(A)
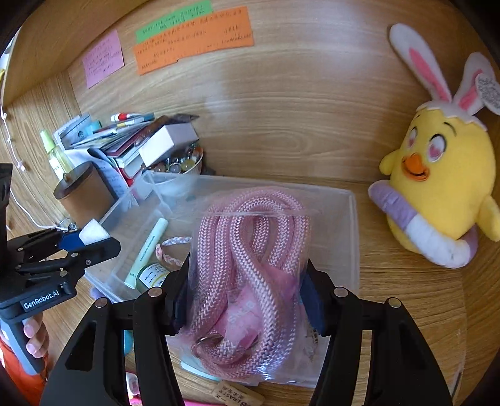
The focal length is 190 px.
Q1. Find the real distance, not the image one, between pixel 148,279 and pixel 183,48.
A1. 12.0 inches.

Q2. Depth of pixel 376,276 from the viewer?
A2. 6.6 inches.

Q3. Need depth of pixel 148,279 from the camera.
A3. 6.1 inches.

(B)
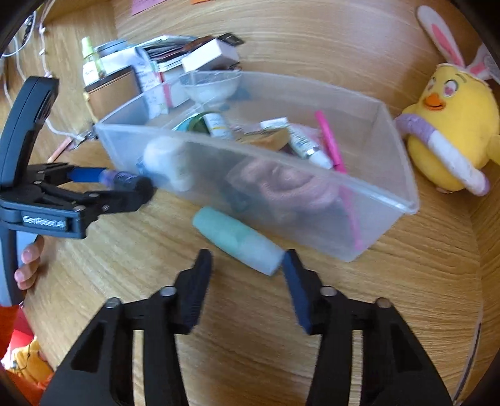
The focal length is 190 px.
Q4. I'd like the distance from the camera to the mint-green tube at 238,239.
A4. 4.9 inches.

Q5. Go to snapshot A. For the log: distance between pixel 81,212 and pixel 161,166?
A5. 6.1 inches.

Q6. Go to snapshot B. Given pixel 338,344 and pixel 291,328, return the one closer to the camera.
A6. Pixel 338,344.

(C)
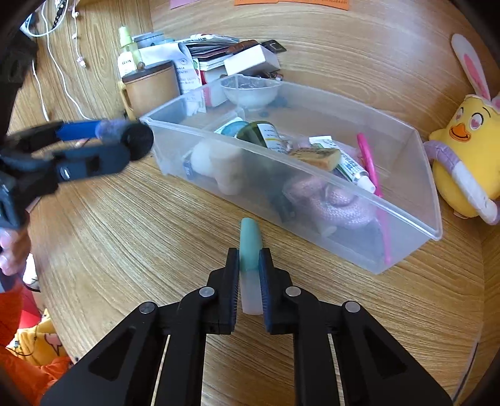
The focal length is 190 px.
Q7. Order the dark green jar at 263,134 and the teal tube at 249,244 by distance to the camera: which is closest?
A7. The teal tube.

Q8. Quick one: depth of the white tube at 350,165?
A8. 4.9 inches.

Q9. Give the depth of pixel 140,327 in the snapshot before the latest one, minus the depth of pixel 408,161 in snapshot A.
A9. -3.3 inches.

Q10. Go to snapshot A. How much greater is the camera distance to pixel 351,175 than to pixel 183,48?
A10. 2.9 inches.

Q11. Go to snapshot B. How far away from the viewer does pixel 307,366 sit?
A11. 3.3 inches.

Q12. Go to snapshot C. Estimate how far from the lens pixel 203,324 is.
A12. 2.5 inches.

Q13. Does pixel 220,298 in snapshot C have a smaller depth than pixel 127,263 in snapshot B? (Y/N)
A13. Y.

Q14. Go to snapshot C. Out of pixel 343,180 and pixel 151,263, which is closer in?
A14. Pixel 343,180.

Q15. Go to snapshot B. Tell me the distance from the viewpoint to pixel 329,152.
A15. 5.7 inches.

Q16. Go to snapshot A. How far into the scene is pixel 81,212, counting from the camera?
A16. 8.7 inches.

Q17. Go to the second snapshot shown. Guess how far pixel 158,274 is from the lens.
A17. 5.0 inches.

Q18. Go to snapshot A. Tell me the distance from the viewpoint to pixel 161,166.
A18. 10.8 inches.

